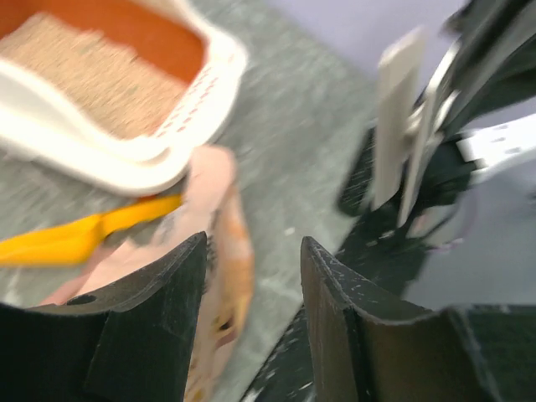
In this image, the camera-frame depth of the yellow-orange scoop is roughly 13.3 in.
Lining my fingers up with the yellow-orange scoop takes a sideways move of 8.0 in left.
